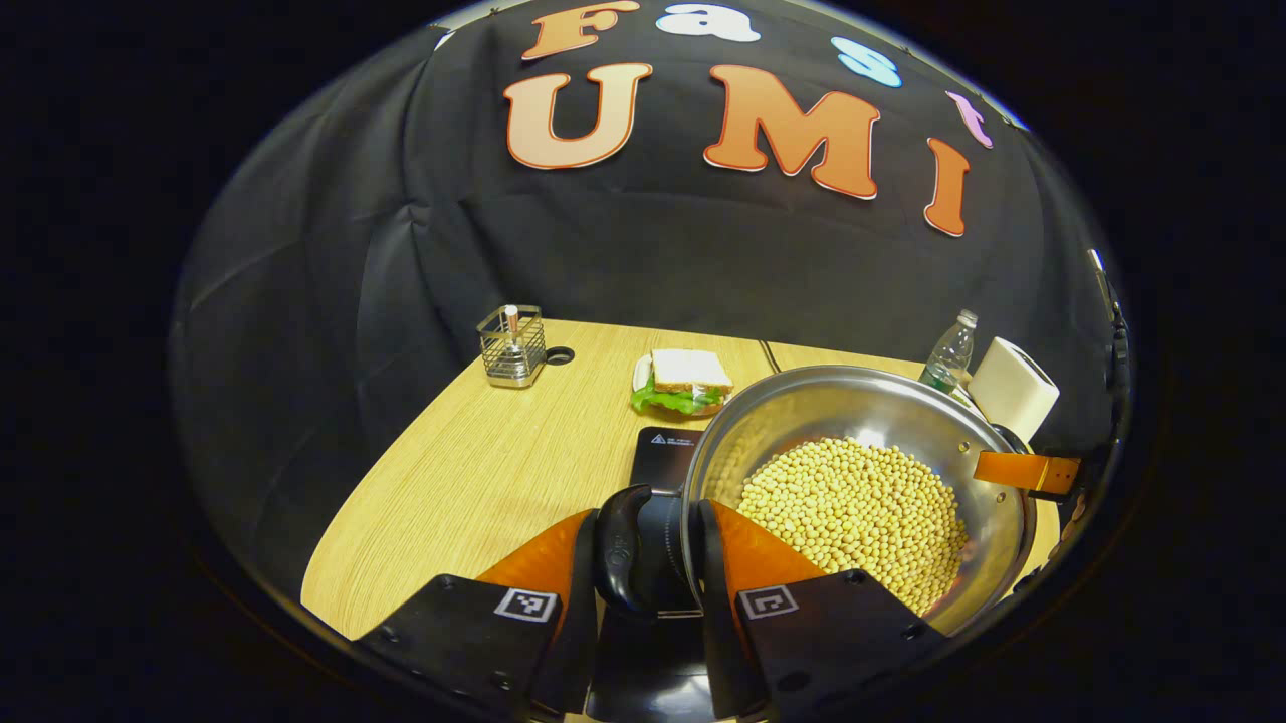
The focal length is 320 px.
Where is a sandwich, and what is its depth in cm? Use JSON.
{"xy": [680, 378], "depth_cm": 42.8}
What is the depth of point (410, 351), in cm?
58.5
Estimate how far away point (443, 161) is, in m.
0.483
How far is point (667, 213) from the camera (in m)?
0.538
